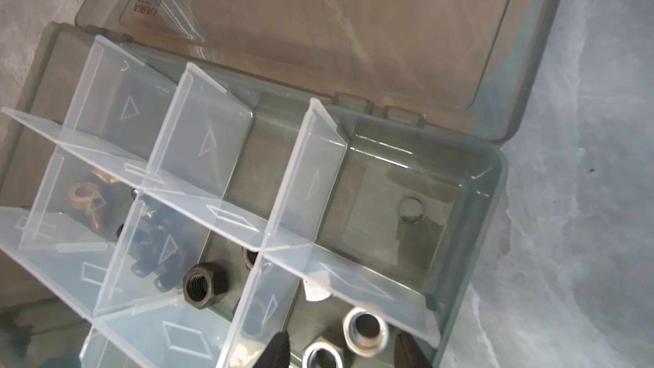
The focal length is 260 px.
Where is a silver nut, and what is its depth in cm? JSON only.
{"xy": [366, 331], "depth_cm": 14.0}
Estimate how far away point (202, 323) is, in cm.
15.3
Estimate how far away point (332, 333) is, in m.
0.15
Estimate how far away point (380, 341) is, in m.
0.14
